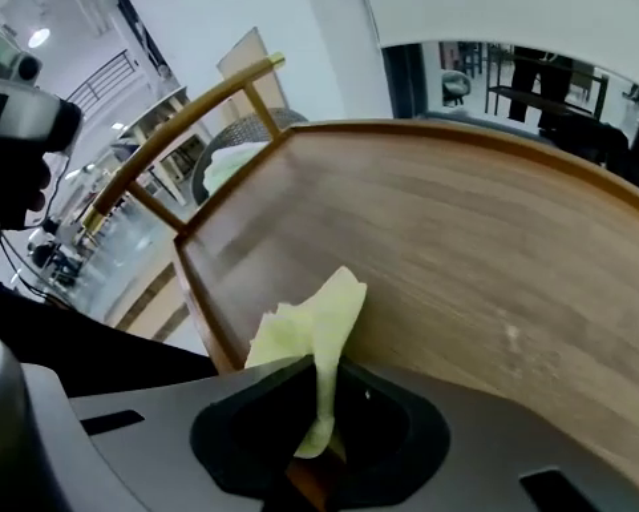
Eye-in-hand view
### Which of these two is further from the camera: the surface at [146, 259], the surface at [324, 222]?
the surface at [146, 259]

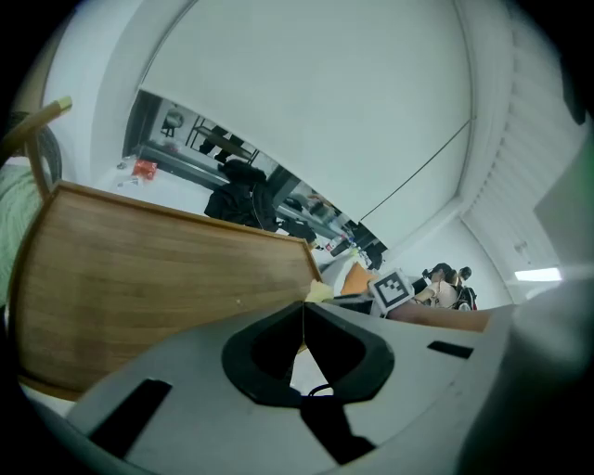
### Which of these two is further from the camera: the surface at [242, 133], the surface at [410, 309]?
the surface at [242, 133]

